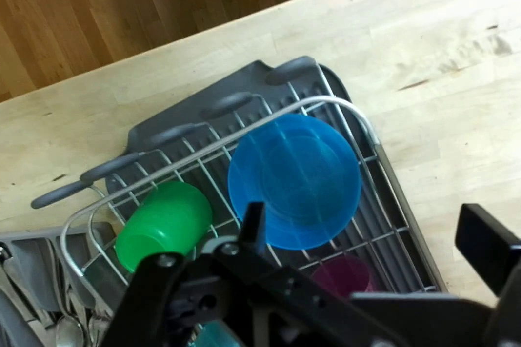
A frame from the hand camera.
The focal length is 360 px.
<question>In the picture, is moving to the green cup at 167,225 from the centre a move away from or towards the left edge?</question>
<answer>towards</answer>
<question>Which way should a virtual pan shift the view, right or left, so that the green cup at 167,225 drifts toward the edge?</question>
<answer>right</answer>
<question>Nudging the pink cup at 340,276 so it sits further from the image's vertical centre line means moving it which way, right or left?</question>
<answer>right</answer>
